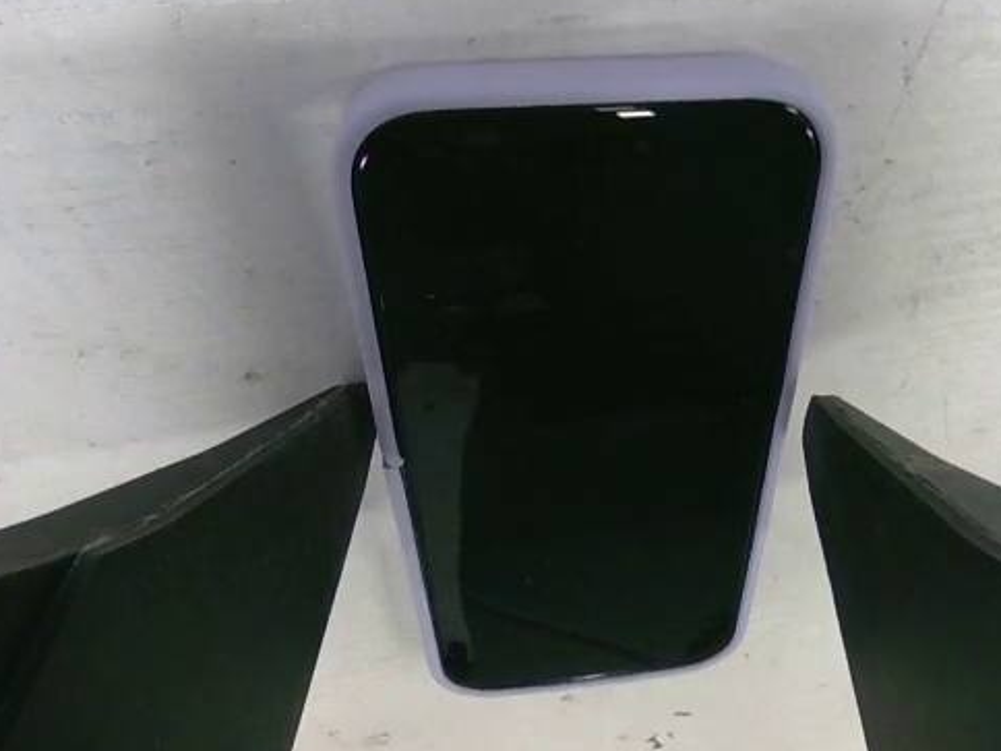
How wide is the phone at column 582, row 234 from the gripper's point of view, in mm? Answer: 75 millimeters
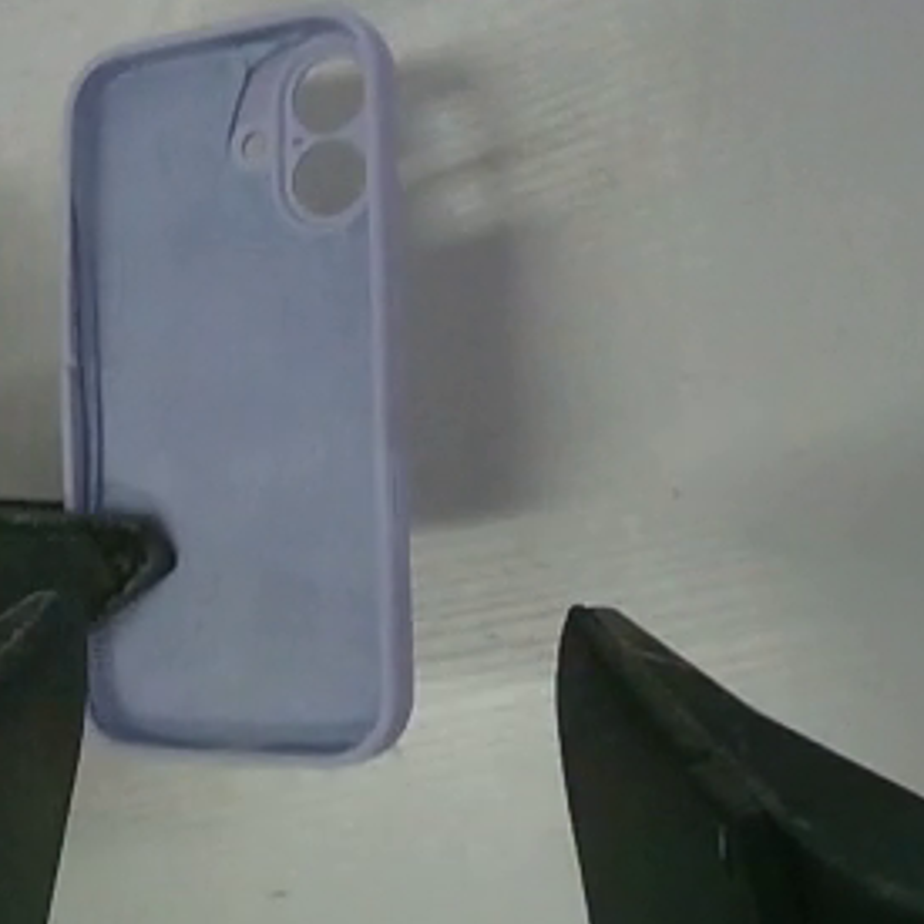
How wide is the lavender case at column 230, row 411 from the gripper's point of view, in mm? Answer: 69 millimeters
